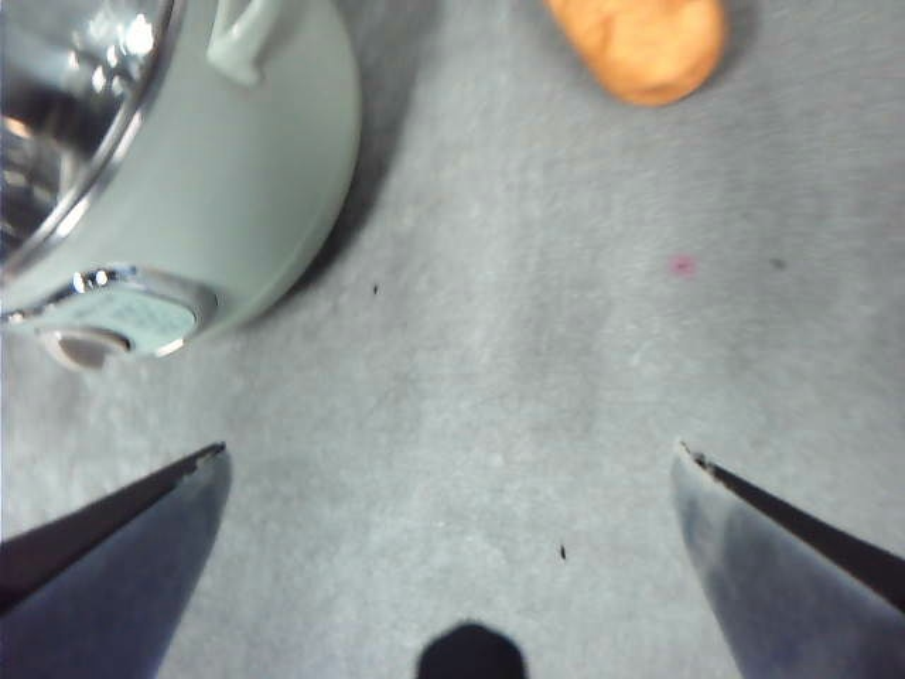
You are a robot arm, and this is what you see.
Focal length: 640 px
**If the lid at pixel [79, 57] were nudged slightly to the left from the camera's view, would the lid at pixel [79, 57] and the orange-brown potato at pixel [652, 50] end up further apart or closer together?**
Further apart.

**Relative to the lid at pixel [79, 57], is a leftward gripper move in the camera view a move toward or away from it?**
Toward.

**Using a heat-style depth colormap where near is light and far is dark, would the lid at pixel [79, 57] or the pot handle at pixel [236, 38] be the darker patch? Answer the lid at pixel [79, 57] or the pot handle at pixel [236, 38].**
The lid.

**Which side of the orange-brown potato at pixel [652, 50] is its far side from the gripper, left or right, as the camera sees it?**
Right.

